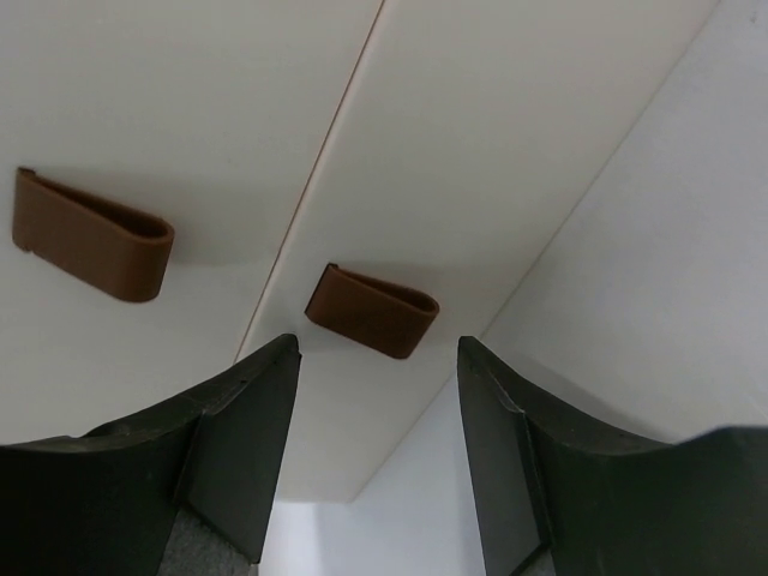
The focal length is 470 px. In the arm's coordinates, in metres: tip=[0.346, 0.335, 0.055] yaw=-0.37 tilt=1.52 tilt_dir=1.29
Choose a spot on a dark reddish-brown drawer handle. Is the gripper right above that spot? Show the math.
Dark reddish-brown drawer handle: at (111, 245)
Going straight down, the gripper lands at: (376, 345)
Gap right in the image: about 0.009 m, after correcting for the viewing angle (in raw pixels, the point is left of the landing spot)
Gap up in the image: about 0.002 m
Image right, in the arm's axes = (cos(yaw), sin(yaw)) = (cos(-0.37), sin(-0.37)) = (0.932, -0.362)
Image up, in the arm's axes = (-sin(yaw), cos(yaw)) = (0.362, 0.932)
Move = gap right * image right + gap up * image up = 0.009 * (0.932, -0.362) + 0.002 * (0.362, 0.932) = (0.009, -0.001) m
Target = tip + move = (0.346, 0.335) + (0.009, -0.001) = (0.355, 0.334) m
Length of the move = sqrt(0.009^2 + (-0.001)^2) = 0.009 m
Lined up (within 0.02 m)? 0.009 < 0.02, so yes
